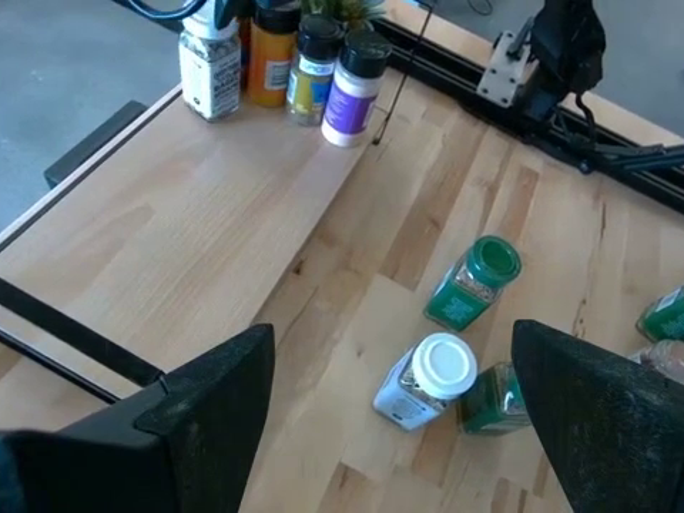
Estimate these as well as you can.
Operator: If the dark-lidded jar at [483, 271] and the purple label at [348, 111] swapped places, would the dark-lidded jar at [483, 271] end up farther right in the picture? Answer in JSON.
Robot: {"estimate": "no"}
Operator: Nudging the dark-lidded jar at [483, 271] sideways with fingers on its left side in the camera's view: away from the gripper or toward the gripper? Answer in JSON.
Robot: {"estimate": "away from the gripper"}
